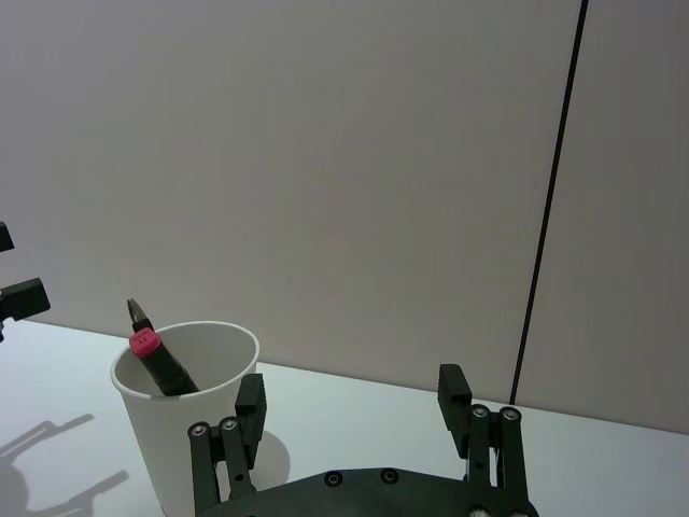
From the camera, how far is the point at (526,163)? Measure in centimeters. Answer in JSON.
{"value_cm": 32.8}
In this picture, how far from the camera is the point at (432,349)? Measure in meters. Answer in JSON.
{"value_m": 0.417}
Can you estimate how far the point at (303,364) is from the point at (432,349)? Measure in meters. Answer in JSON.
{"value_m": 0.142}
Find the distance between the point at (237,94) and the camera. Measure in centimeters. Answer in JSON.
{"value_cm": 36.7}
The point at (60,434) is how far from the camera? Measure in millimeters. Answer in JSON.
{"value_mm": 375}
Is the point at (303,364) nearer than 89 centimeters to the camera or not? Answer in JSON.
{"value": true}
